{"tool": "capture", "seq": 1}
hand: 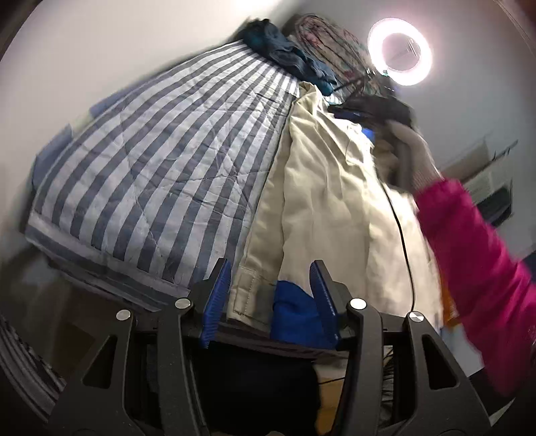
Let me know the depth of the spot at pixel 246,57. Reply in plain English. The depth of the spot at pixel 246,57 is 37.9 cm.
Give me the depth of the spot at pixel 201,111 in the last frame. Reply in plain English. The estimated depth of the spot at pixel 201,111 in the last frame from the camera is 22.3 cm.
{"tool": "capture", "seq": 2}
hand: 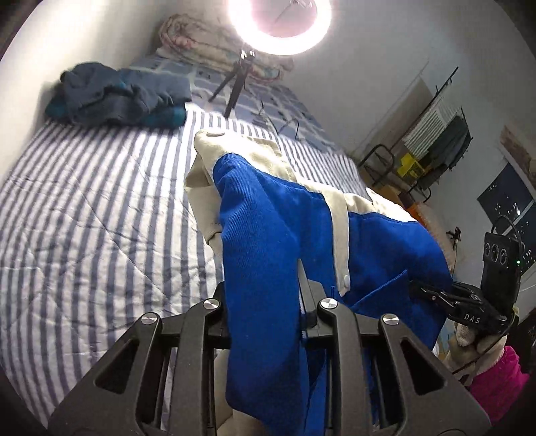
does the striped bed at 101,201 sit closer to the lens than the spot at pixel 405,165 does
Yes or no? yes
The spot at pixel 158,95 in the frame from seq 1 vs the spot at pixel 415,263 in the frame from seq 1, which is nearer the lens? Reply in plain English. The nearer to the camera, of the spot at pixel 158,95 in the frame from seq 1 and the spot at pixel 415,263 in the frame from seq 1, is the spot at pixel 158,95 in the frame from seq 1.
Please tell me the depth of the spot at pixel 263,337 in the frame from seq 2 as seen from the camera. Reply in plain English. The range from the camera to the spot at pixel 263,337 in the frame from seq 2 is 6.7 cm.
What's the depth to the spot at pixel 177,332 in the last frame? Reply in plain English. The depth of the spot at pixel 177,332 in the last frame is 6.4 cm.
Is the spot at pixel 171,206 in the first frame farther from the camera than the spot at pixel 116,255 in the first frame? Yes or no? yes
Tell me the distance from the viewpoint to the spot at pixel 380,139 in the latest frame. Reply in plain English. Relative to the camera, the spot at pixel 380,139 in the latest frame sits at a depth of 219.0 cm.
